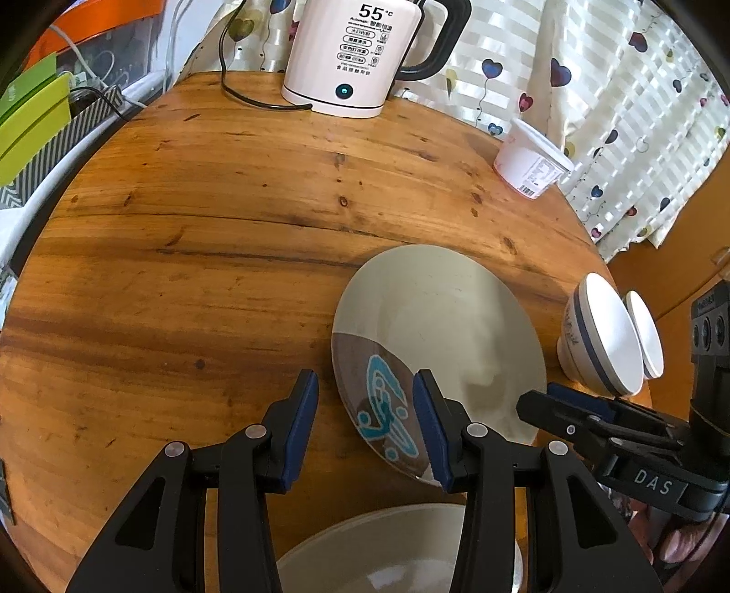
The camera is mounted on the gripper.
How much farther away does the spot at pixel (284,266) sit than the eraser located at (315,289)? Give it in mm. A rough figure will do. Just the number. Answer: not found
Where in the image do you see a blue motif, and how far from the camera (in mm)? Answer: (382,404), 126 mm
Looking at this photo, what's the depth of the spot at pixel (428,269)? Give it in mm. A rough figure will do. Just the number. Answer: 177
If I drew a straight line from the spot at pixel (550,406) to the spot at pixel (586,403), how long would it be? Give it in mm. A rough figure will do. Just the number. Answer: 47
